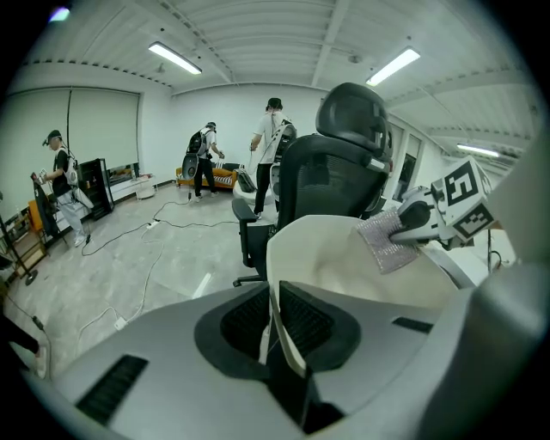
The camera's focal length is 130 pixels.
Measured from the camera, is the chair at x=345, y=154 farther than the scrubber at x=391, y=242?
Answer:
yes
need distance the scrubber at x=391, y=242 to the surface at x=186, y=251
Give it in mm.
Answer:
1566 millimetres
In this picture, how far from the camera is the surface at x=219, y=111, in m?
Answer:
2.580 metres
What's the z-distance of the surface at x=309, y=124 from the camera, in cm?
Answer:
263.0 centimetres
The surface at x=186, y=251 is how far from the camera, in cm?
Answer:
120.8 centimetres
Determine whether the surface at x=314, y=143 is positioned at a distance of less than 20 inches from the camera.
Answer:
yes
